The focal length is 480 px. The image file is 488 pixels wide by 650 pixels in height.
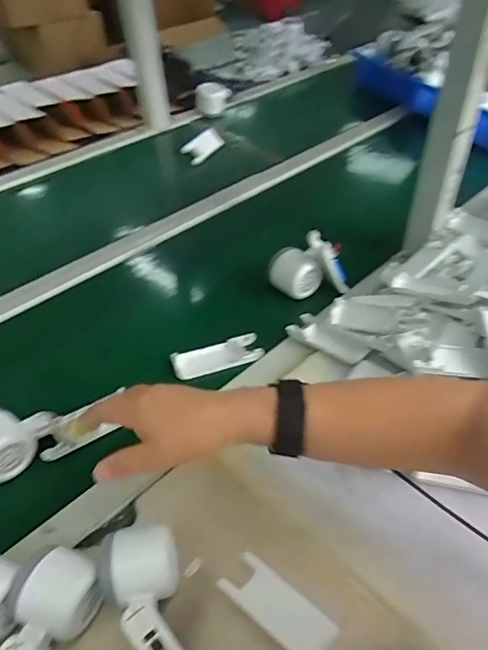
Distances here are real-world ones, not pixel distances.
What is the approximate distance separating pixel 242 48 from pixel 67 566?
4.642 feet

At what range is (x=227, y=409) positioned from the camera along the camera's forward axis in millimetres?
375

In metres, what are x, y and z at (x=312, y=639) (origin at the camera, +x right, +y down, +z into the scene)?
(0.054, 0.248, 0.360)

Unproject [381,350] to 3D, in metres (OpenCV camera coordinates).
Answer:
(0.160, 0.031, 0.548)

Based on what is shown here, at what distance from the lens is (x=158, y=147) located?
1.06 metres

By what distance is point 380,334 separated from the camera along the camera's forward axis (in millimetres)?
569

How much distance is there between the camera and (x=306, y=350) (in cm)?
59.3

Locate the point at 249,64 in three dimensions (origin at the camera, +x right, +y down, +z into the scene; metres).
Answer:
(0.019, -0.676, 1.321)

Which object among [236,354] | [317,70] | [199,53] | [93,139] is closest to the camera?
[236,354]

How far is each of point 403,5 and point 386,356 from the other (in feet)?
5.46

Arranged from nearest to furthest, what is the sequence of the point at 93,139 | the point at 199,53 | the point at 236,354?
the point at 236,354 < the point at 93,139 < the point at 199,53

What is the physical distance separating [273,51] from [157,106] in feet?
1.31

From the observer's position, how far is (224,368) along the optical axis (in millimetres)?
595

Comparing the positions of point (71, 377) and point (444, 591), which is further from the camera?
point (71, 377)

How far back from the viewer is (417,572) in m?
0.39

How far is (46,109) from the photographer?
1.02 metres

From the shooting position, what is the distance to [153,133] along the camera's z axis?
105.1 cm

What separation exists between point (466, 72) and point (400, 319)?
0.73 metres

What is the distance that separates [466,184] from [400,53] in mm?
382

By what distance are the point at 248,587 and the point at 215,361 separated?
27.8 cm

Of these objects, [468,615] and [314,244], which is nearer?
[468,615]

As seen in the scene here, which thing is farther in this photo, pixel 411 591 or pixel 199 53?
pixel 199 53

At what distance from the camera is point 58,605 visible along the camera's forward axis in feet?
1.18
